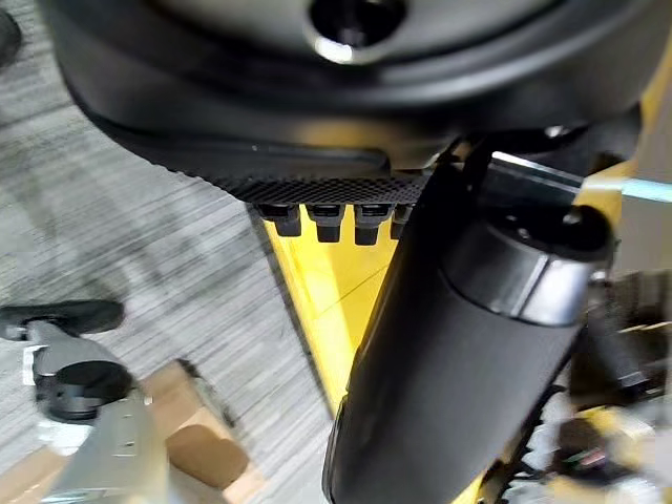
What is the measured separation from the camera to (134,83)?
4.3cm

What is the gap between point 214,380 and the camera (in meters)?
0.812

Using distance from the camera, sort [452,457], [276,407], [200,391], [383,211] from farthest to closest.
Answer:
[276,407]
[200,391]
[383,211]
[452,457]

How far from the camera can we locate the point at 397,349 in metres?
0.061

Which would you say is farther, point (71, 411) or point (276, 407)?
point (276, 407)

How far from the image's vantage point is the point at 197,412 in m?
0.604

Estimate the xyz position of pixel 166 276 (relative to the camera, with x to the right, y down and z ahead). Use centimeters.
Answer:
(-38.5, 1.7, 65.5)

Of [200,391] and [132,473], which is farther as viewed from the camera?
[200,391]

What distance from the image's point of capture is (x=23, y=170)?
1.590ft

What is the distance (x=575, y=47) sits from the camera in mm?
35

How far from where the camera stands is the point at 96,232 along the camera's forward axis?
56.5 cm

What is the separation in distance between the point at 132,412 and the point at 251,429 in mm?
715

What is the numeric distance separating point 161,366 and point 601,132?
842mm

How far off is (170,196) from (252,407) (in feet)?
2.091

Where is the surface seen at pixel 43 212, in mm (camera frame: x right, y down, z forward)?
(-510, -93, 517)

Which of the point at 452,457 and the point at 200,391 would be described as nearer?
the point at 452,457

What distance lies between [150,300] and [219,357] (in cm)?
23.1

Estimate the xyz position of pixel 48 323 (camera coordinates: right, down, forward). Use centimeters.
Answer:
(-49.6, 8.9, 51.3)

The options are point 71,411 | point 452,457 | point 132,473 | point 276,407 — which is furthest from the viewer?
point 276,407

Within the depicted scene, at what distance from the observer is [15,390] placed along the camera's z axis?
0.575 meters

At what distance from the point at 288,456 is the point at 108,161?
3.493 ft

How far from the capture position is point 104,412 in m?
0.328

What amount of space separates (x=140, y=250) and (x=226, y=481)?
541 millimetres
